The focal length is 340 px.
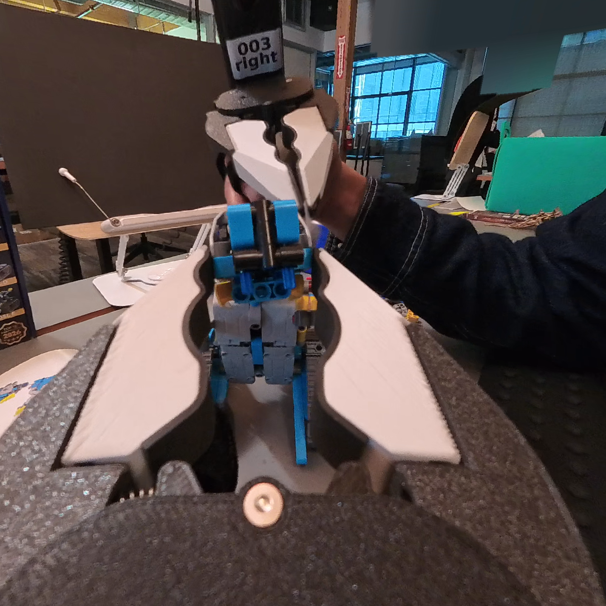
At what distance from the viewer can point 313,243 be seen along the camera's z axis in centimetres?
18.0

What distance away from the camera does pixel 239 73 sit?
0.808ft

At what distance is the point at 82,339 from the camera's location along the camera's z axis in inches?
16.49

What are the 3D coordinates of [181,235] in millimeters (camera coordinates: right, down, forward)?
(-1169, -658, 3095)

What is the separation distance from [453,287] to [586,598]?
0.319 meters

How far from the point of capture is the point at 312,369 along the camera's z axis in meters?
0.271

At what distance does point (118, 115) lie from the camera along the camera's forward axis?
452 millimetres

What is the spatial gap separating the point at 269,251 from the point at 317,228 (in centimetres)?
7.4

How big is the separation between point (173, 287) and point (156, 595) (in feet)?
0.251

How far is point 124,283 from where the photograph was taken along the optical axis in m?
0.581

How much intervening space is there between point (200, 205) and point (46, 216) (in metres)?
0.213

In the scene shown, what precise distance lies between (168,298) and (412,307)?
318 millimetres

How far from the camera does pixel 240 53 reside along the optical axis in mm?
232

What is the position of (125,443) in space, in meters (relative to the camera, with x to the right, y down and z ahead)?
(-0.033, 0.026, 0.062)

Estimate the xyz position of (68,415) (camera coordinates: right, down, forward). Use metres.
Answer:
(-0.048, 0.022, 0.065)

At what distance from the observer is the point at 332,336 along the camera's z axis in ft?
0.339

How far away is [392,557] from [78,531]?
44 mm

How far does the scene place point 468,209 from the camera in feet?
4.415
